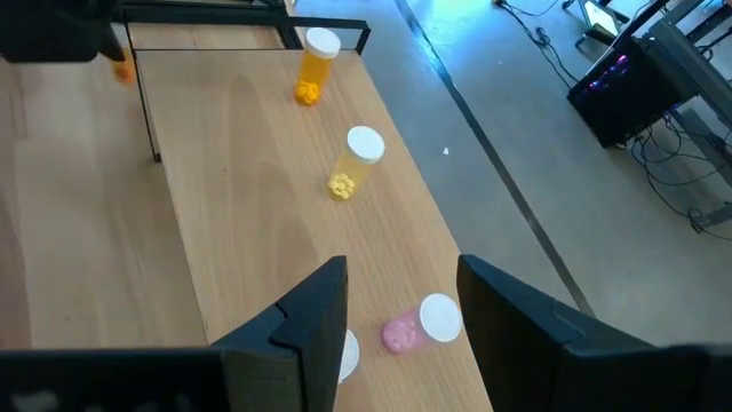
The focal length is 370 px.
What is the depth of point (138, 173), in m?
0.390
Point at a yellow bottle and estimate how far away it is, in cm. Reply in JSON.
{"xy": [321, 39], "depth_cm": 27.7}
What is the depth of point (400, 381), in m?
0.239
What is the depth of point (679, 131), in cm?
268.2
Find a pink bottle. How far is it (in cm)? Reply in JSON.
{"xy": [430, 325], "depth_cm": 19.7}
